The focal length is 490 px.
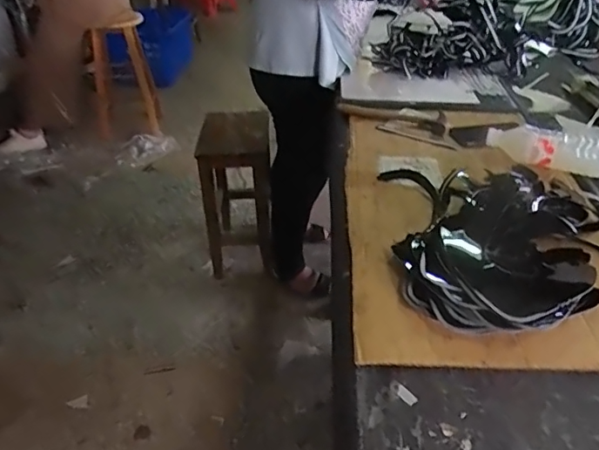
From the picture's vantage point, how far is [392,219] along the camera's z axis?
771 mm

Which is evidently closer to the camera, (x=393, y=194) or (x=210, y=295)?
(x=393, y=194)

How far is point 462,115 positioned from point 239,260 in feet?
3.82

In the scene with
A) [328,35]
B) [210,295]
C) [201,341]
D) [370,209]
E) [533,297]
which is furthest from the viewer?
[210,295]

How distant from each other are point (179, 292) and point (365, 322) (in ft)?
4.53

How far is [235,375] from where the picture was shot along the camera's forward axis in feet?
5.04

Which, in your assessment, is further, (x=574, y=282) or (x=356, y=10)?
(x=356, y=10)

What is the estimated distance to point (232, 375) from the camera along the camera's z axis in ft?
5.06

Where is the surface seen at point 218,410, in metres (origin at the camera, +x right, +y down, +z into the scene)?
(-0.230, 0.532, 1.436)

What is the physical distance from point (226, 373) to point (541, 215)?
1126mm

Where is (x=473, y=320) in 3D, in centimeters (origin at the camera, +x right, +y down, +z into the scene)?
(19.8, 10.9, 54.9)

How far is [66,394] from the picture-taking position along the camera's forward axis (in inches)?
58.51

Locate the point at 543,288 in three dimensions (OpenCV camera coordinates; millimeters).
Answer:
(305, 79, 593)

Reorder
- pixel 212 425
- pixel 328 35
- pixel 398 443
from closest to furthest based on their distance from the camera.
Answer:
1. pixel 398 443
2. pixel 328 35
3. pixel 212 425

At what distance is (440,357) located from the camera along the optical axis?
546 mm

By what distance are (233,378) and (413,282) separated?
1055mm

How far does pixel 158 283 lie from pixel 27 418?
0.61m

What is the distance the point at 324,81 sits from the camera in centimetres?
127.4

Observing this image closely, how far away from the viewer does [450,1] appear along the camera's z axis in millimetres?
1366

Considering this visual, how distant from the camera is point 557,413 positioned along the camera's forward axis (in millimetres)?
489

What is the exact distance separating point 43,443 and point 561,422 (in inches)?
53.42

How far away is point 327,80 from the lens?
1281 mm

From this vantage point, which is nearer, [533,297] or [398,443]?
[398,443]
